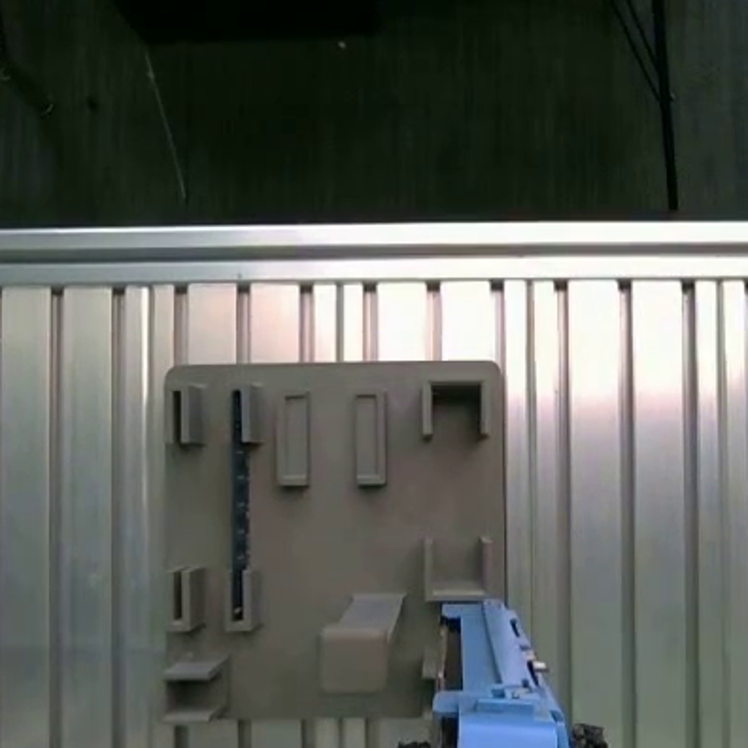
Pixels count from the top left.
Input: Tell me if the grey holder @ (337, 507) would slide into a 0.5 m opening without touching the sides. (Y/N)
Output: Y.
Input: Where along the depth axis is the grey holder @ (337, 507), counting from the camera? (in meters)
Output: Estimated at 0.449 m.
